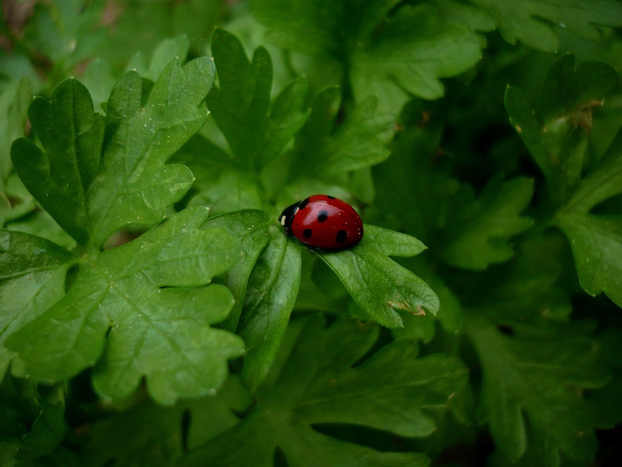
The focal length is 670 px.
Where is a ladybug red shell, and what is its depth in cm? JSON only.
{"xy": [323, 222], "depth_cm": 5.9}
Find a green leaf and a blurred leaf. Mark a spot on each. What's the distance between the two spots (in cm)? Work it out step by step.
Green leaf: pixel (142, 315), depth ≈ 5.3 cm
Blurred leaf: pixel (123, 156), depth ≈ 5.8 cm
Offset across the image ≈ 1.4 cm
Depth offset = 5.8 - 5.3 = 0.5 cm
Total distance = sqrt(offset across the image^2 + depth offset^2) = sqrt(1.4^2 + 0.5^2) = 1.5 cm
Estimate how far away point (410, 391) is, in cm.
6.2
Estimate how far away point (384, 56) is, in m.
0.072
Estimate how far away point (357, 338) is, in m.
0.064
